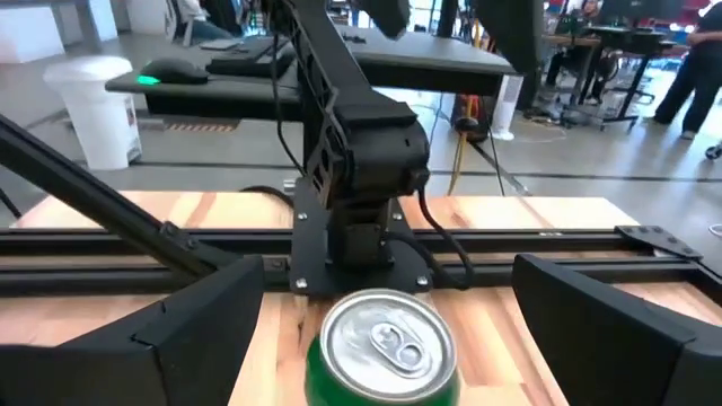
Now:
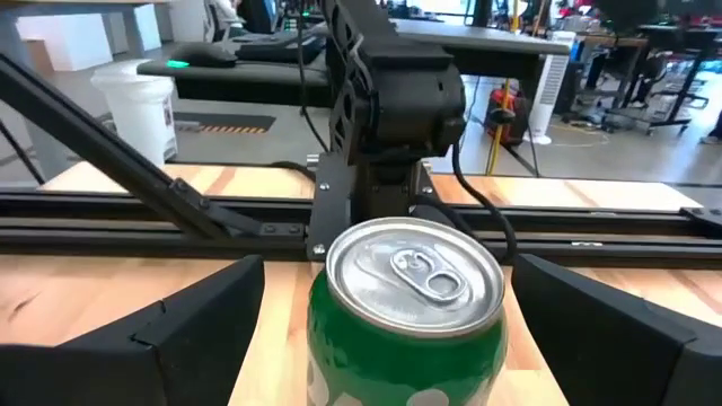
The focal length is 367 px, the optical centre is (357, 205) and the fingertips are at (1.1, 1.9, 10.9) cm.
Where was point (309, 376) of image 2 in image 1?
out of view
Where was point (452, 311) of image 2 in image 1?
[416, 379]
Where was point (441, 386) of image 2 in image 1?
out of view
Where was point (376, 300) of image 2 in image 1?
[358, 371]
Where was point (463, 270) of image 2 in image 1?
[425, 339]
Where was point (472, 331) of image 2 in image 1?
[430, 396]
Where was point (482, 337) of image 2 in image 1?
[438, 398]
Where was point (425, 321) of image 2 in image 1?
[395, 390]
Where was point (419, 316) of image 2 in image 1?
[390, 385]
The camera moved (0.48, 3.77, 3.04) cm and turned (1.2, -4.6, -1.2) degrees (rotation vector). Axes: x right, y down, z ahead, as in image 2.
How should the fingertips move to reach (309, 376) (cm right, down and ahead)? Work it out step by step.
In image 1: out of view, so can't triangulate
Estimated depth ≈ 12.2 cm
Right of the camera = (x - centre x) × depth / focal length = (309 - 357) × 12.2 / 367 = -1.6 cm
Down from the camera = (y - centre y) × depth / focal length = (376 - 205) × 12.2 / 367 = 5.7 cm
From the fingertips = (right, down, depth) - fingertips = (-1.6, 5.7, 12.2) - (1.1, 1.9, 10.9) = (-2.7, 3.8, 1.3) cm
Between the fingers? no
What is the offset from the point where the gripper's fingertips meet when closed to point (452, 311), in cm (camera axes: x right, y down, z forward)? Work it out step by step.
In image 1: (416, 379)
Lens distortion: small
Corrected for the turn = (416, 379) rotated by (-1.2, 4.6, 1.2) degrees = (444, 393)
Disparity in y = 393 - 311 = 82 px
Pixels from centre = 393 - 205 = 188 px
Depth = (focal length × move down - pixels from centre × move ahead) / disparity = (367 × 3.77 - 188 × 3.04) / 82 = (1383.59 - 571.52) / 82 = 812.07 / 82 = 9.9 cm
Right of the camera = (x - centre x) × depth / focal length = (452 - 357) × 9.9 / 367 = 2.6 cm
Down from the camera = (y - centre y) × depth / focal length = (311 - 205) × 9.9 / 367 = 2.9 cm
From the fingertips = (right, down, depth) - fingertips = (2.6, 2.9, 9.9) - (1.1, 1.9, 10.9) = (1.5, 1.0, -1.0) cm
Between the fingers? yes
